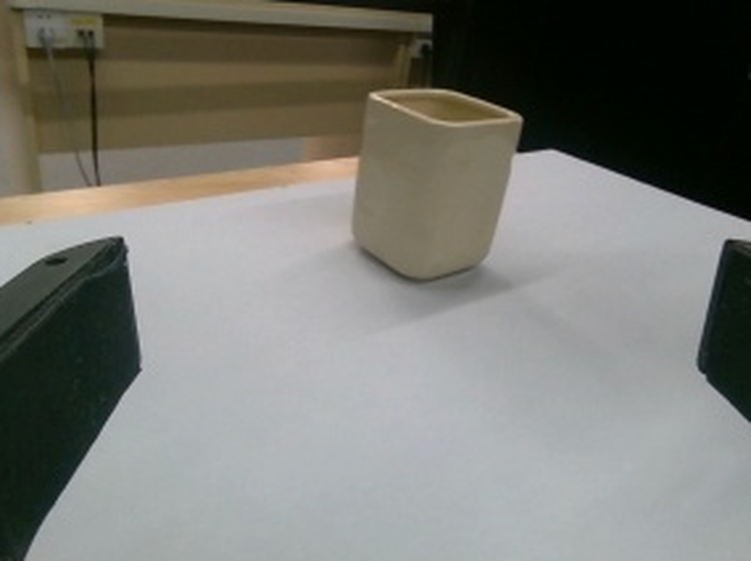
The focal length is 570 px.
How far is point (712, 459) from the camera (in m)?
0.263
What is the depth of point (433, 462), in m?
0.241
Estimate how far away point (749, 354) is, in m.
0.085
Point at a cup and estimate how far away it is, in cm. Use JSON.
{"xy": [433, 183], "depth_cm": 33.9}
